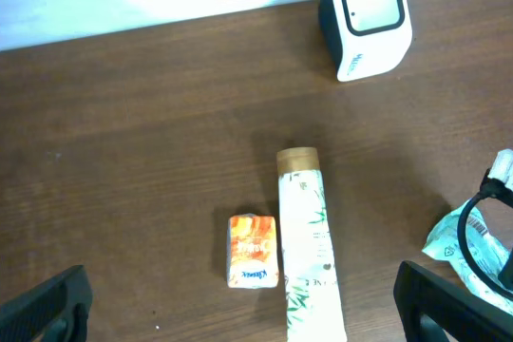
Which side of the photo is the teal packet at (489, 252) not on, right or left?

left

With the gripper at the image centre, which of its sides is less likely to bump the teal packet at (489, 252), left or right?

left

